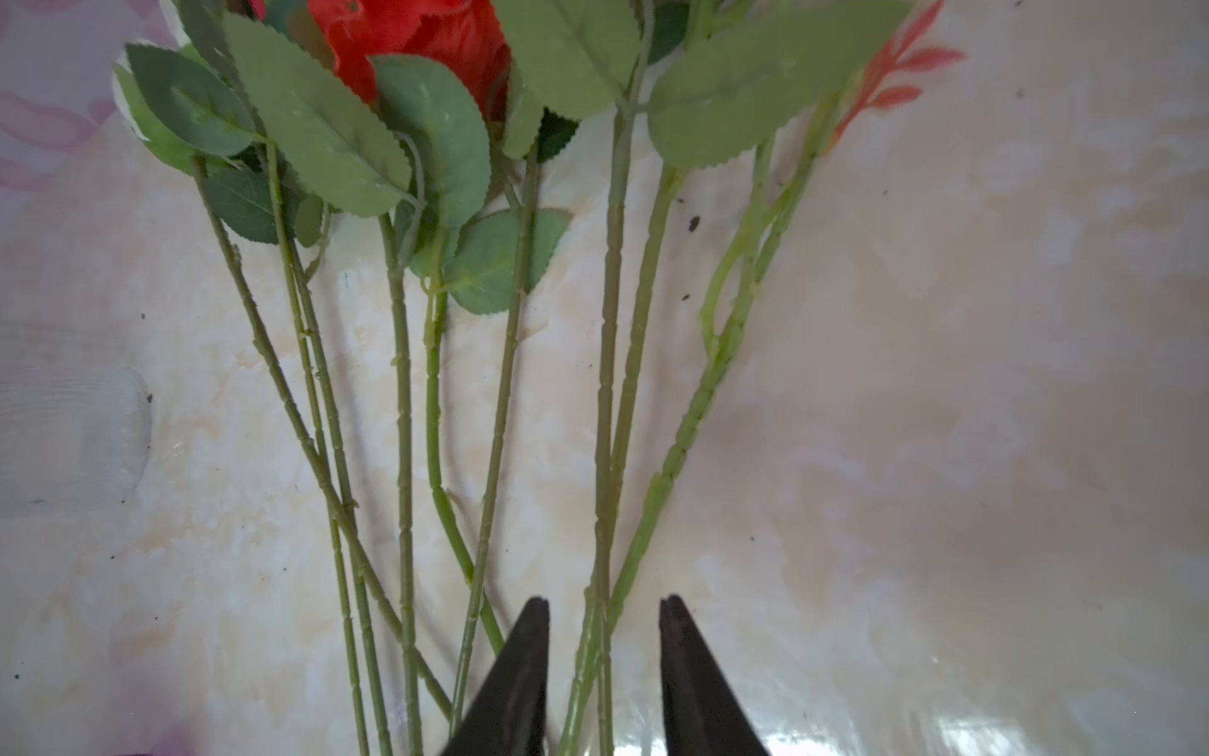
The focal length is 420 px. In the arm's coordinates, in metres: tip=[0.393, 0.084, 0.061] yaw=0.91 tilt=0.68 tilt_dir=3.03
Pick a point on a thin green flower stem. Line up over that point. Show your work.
Thin green flower stem: at (531, 184)
Going straight down, the gripper lands at: (655, 557)
Gap right in the picture ≈ -0.043 m
Gap up in the picture ≈ 0.125 m
Picture right, in the arm's axes = (cos(yaw), sin(yaw)) = (cos(0.91), sin(0.91)) = (0.614, 0.790)
Picture up, in the arm's axes = (-sin(yaw), cos(yaw)) = (-0.790, 0.614)
Move = gap right * picture right + gap up * picture up = -0.043 * (0.614, 0.790) + 0.125 * (-0.790, 0.614) = (-0.125, 0.043) m
Goal = tip + move = (0.393, 0.084) + (-0.125, 0.043) = (0.268, 0.127) m
Length of the move = sqrt((-0.125)^2 + 0.043^2) = 0.132 m
Already lined up (within 0.02 m)? 0.132 >= 0.02, so no
